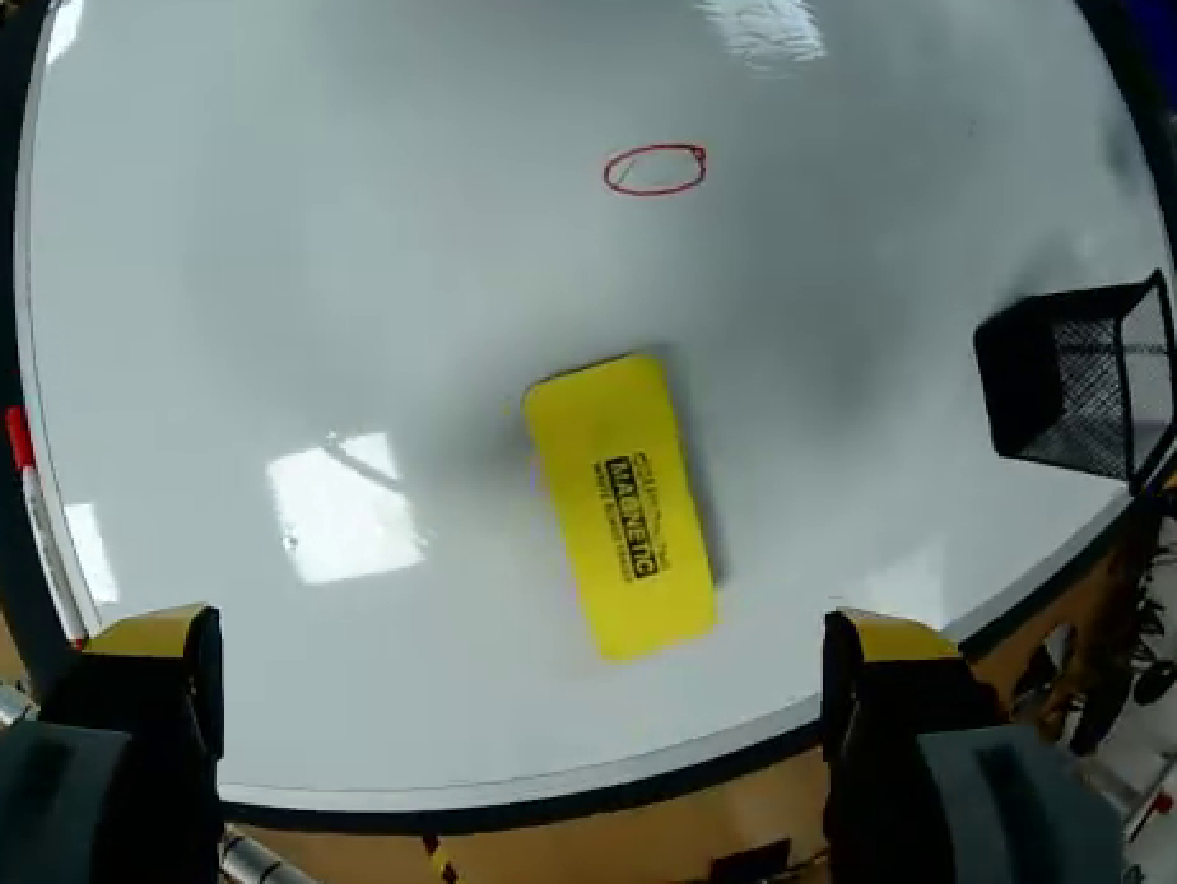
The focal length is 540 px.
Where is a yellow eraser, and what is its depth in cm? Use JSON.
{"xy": [602, 424], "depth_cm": 18.1}
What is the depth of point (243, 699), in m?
0.212
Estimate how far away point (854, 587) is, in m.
0.204
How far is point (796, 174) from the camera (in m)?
0.202
